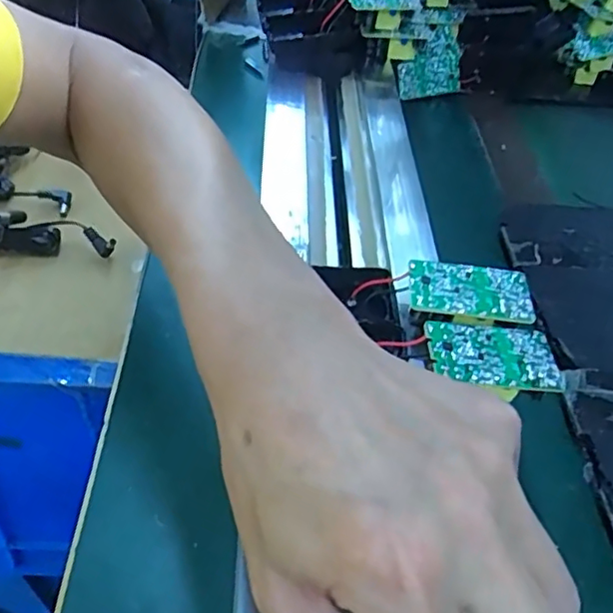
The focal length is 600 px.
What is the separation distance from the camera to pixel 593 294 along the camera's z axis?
0.437 metres

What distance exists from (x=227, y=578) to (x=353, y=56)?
42.5 cm

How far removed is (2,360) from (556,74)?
64.5 cm

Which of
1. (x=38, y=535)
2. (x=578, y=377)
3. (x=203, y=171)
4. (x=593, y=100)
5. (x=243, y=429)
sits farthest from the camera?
(x=593, y=100)

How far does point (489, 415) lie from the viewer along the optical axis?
183 millimetres

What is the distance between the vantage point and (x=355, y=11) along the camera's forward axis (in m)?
0.506

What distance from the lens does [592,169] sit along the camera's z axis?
25.50 inches

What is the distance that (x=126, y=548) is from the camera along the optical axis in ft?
0.993

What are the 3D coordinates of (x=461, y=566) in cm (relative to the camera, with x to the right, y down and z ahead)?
(4.1, 6.8, 15.6)

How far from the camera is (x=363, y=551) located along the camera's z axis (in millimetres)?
149

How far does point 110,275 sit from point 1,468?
201 mm

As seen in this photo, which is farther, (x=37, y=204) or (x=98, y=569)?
(x=37, y=204)

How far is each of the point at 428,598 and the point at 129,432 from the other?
0.256 m

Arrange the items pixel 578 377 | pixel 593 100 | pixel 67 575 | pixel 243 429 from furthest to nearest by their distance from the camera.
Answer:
pixel 593 100 → pixel 578 377 → pixel 67 575 → pixel 243 429

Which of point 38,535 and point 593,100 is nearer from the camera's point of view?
point 38,535

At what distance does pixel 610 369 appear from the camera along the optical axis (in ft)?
1.265

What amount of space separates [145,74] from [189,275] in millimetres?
145

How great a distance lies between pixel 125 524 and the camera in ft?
1.022

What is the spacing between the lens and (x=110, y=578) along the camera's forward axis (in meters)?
0.292

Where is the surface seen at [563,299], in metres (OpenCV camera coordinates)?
(0.188, -0.005, 0.437)

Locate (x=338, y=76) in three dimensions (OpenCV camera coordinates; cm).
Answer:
(2.9, -20.3, 52.8)

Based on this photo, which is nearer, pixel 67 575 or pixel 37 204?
pixel 67 575

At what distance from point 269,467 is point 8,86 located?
215mm
